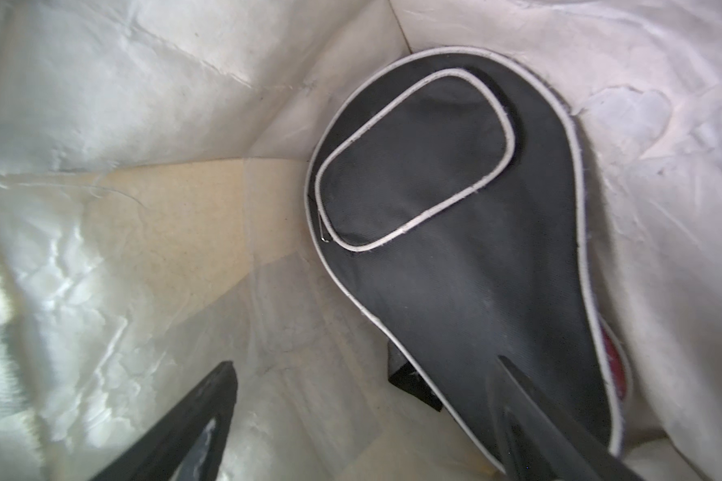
Relative to my fingertips, how far to the side is the black paddle cover at (447, 230)?

6.7 centimeters right

how far do I still have to push forward to be even with the black paddle cover at (447, 230)

10.9 centimeters

